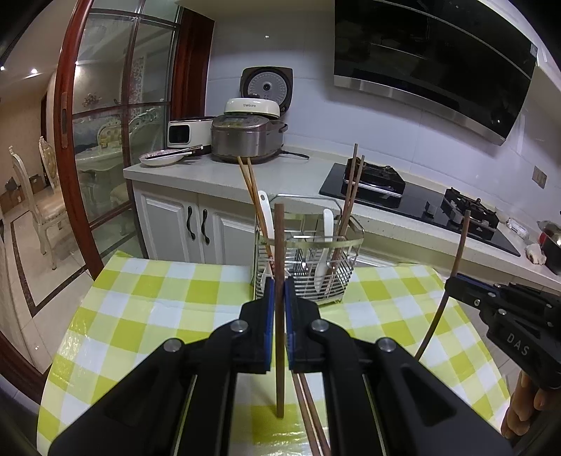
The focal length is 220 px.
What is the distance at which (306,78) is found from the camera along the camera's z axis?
2.727ft

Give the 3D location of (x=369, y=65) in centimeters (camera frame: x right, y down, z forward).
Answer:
(35.1, -65.3, 60.9)

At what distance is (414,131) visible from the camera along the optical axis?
2.560 feet

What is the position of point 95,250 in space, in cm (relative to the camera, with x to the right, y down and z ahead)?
(-83.9, 8.9, 71.8)

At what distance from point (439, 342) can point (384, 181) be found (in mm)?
507

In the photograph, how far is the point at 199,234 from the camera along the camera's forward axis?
0.71 meters

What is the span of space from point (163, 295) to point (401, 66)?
40.53 inches

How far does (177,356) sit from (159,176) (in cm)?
71.3

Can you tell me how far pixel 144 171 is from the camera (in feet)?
2.16

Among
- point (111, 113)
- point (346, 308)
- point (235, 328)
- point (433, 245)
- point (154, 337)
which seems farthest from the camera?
point (111, 113)

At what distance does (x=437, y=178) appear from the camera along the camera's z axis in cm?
83.6

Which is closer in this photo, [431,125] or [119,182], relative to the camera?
[431,125]

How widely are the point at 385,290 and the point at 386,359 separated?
1.289 ft

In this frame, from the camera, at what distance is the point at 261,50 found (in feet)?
2.67

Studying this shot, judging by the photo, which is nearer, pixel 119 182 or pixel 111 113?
pixel 111 113

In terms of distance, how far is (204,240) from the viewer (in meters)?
0.72

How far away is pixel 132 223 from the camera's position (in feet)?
3.14
